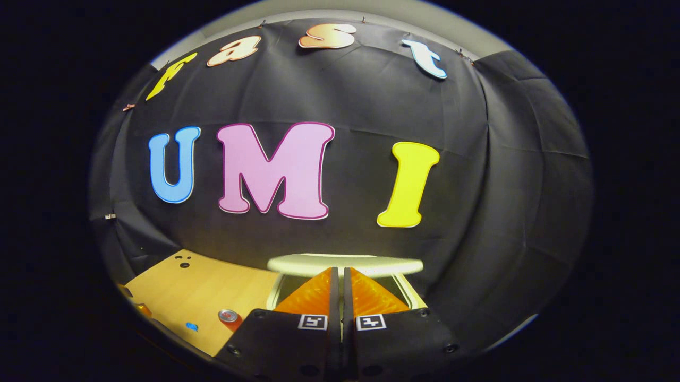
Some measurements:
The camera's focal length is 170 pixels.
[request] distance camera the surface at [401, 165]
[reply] 0.457 metres
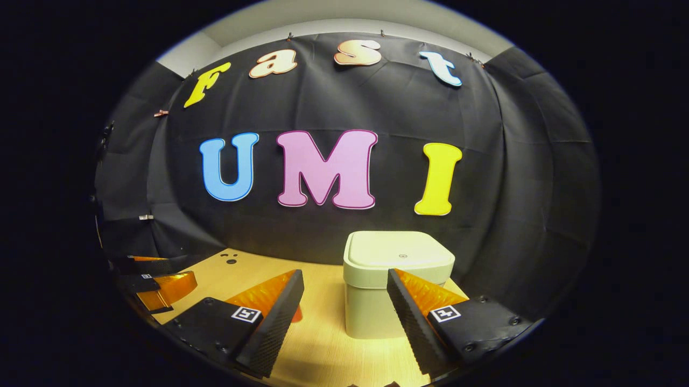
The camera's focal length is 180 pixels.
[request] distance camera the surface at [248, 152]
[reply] 0.573 metres
